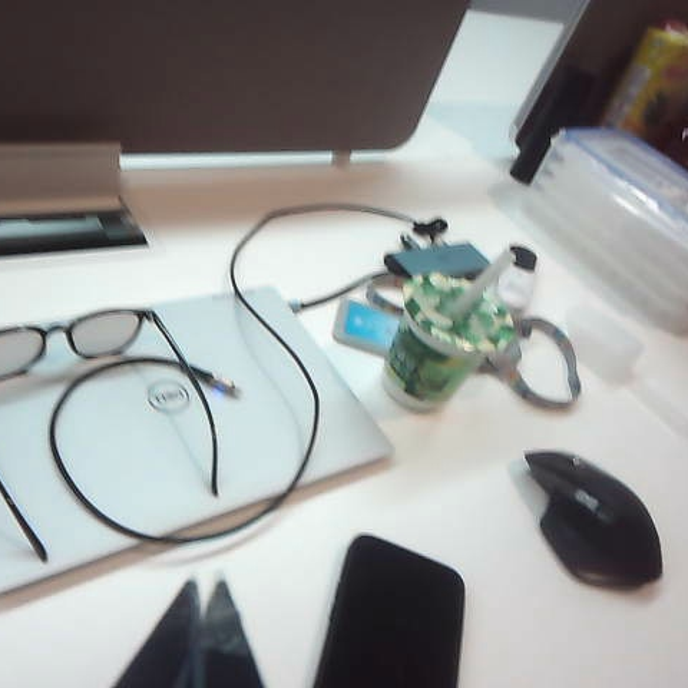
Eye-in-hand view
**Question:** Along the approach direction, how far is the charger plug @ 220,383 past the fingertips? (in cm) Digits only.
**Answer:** 36.5

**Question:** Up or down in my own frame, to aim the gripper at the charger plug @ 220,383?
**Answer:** down

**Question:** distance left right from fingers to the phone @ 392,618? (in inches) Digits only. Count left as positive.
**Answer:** -3.2

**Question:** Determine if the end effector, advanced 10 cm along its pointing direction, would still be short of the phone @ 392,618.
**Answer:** yes

